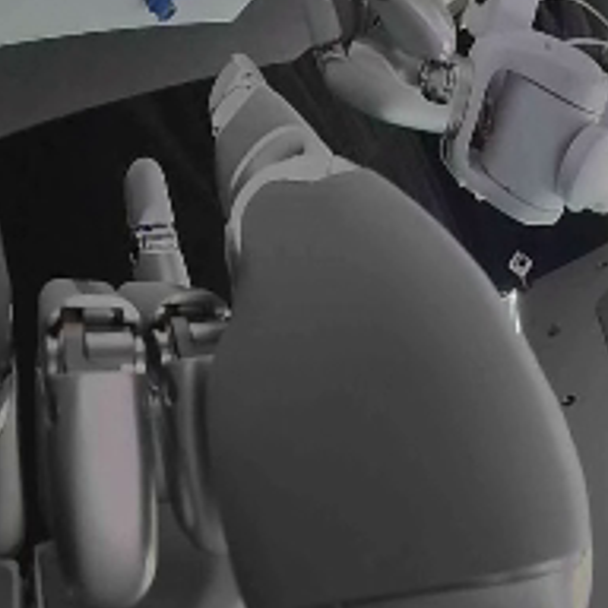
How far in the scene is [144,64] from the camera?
0.375 metres

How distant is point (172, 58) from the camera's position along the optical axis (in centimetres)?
40.5

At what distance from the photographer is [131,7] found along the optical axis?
26.6 centimetres

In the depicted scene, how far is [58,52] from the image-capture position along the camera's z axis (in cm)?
25.4

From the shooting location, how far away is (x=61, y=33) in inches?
9.07

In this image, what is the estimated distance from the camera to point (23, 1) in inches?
7.05

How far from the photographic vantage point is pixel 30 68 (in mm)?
243

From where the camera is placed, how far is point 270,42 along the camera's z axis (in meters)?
0.580
